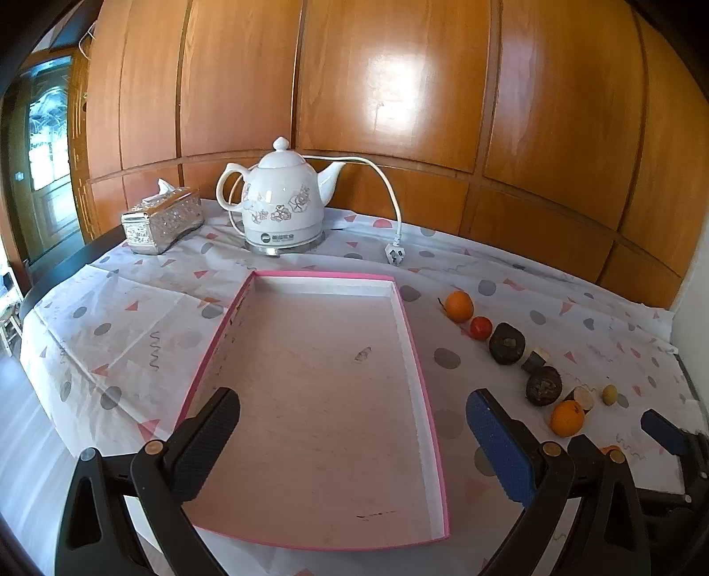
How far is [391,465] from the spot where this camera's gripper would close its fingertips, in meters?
0.100

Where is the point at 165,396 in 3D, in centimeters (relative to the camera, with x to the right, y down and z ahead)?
(-17.6, 8.4, 20.3)

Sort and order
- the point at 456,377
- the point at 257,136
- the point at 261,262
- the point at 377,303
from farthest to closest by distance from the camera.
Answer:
the point at 257,136 > the point at 261,262 > the point at 377,303 > the point at 456,377

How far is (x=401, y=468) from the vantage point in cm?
17.6

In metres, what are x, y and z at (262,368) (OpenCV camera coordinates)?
(-0.084, 0.057, 0.244)

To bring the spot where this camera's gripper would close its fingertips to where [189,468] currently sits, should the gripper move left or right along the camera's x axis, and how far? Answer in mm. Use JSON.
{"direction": "left", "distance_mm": 48}

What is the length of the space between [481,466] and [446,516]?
75 millimetres

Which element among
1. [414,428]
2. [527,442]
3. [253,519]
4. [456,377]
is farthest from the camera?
[456,377]

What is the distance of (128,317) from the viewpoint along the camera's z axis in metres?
0.285

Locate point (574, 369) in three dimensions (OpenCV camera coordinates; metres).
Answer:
(0.309, 0.085, 0.277)

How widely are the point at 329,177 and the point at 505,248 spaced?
385 millimetres

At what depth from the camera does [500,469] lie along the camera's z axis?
6.9 centimetres

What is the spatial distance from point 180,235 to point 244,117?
1.009 feet

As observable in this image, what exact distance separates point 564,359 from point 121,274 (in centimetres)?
75.3

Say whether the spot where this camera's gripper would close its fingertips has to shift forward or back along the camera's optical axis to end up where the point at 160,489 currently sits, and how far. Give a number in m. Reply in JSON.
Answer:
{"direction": "back", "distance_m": 0.086}

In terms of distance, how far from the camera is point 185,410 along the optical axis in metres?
0.168

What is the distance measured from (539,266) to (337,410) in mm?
520

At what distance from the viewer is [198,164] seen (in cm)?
57.2

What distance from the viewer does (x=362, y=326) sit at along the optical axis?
1.001 ft

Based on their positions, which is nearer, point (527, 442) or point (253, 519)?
point (527, 442)

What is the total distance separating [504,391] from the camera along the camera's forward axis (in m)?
0.243

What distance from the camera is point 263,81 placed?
0.419 metres

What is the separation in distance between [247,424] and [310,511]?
0.285 feet

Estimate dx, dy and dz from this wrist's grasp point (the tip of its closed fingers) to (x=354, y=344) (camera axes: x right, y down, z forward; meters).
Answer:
(0.003, 0.003, 0.150)

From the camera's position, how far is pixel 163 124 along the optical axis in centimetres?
50.8

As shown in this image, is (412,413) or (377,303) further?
(377,303)

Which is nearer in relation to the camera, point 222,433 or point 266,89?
point 222,433
